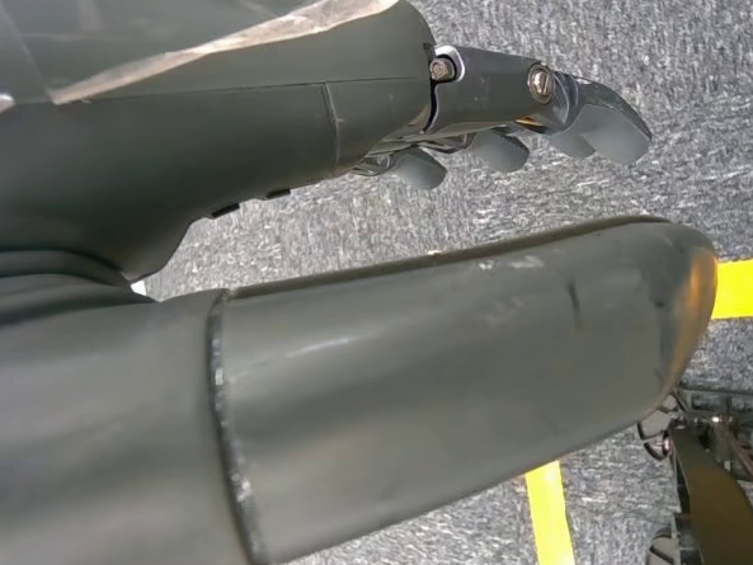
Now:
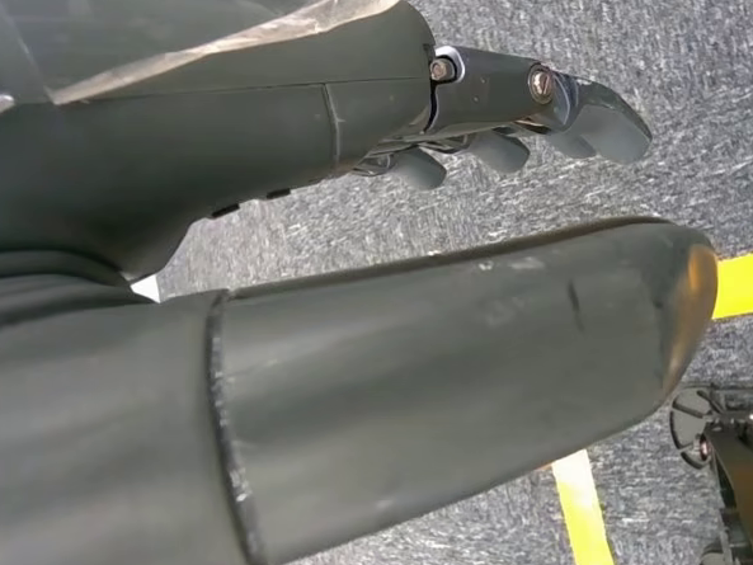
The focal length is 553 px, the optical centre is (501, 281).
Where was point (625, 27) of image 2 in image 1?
[634, 18]
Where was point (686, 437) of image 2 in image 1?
[650, 429]
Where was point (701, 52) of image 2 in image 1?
[707, 55]
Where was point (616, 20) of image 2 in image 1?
[625, 11]
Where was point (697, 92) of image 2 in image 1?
[698, 95]
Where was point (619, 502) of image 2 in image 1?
[580, 481]
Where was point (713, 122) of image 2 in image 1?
[710, 128]
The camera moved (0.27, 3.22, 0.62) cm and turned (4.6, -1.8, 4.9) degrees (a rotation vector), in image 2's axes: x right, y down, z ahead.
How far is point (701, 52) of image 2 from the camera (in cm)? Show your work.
In image 1: (707, 55)
Lens distortion: small
Without the rotation = (707, 55) rotated by (-4.6, 1.8, -4.9) degrees = (703, 86)
Parallax in y = 86 − 52 = 34 px
Pixels from centre = 86 − 281 = -195 px
Depth = (focal length × move down − pixels from centre × move ahead) ÷ parallax = (553 × 3.22 − (-195) × 0.62) ÷ 34 = (1780.66 − (-120.9)) ÷ 34 = 1901.56 ÷ 34 = 55.9 cm
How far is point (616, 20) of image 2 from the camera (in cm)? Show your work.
In image 1: (625, 11)
Lens distortion: small
Without the rotation = (625, 11) rotated by (-4.6, 1.8, -4.9) degrees = (618, 52)
Parallax in y = 52 − 20 = 32 px
Pixels from centre = 52 − 281 = -229 px
Depth = (focal length × move down − pixels from centre × move ahead) ÷ parallax = (553 × 3.22 − (-229) × 0.62) ÷ 32 = (1780.66 − (-141.98)) ÷ 32 = 1922.64 ÷ 32 = 60.1 cm
